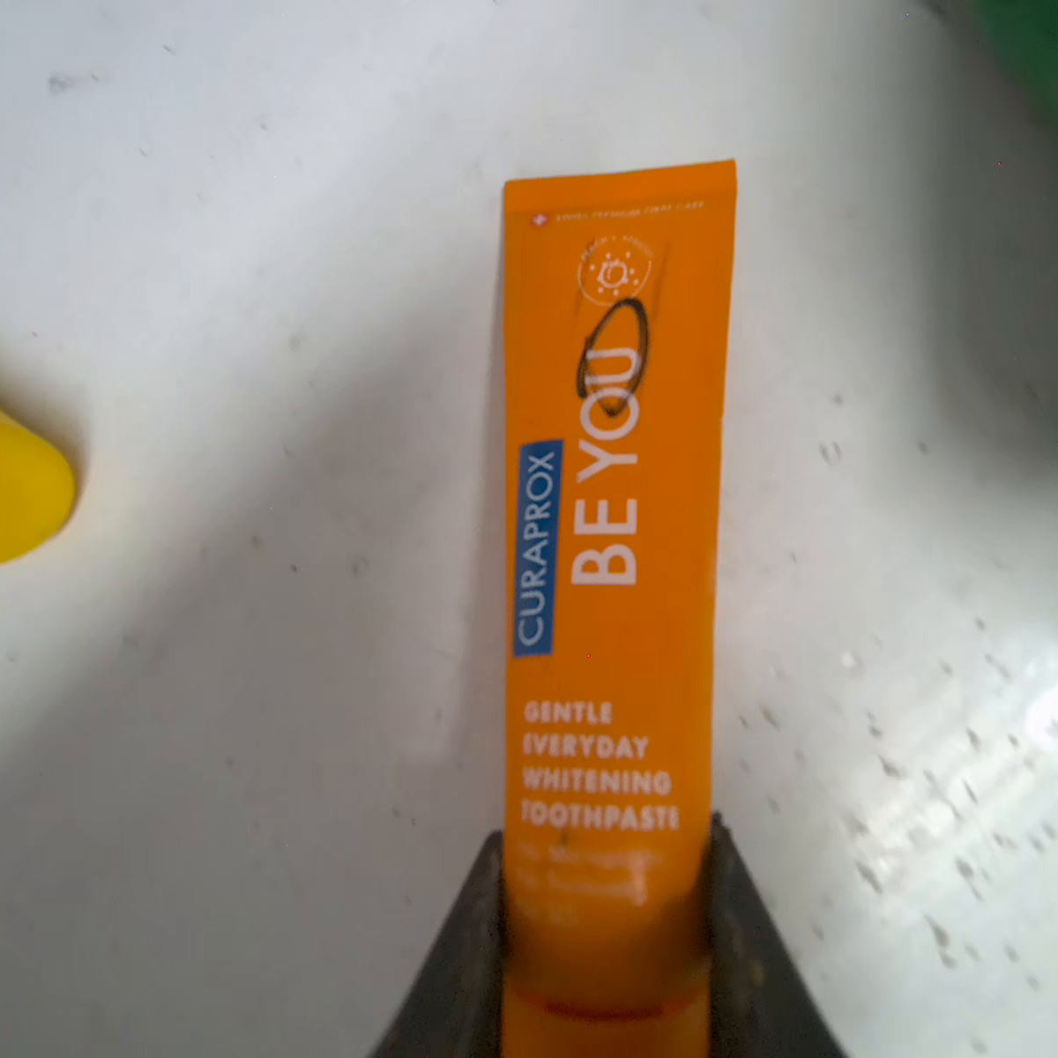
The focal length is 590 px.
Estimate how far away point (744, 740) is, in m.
0.102
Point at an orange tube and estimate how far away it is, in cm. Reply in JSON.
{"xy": [619, 248], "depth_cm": 10.1}
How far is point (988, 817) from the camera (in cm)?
9.3
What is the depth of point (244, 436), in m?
0.124
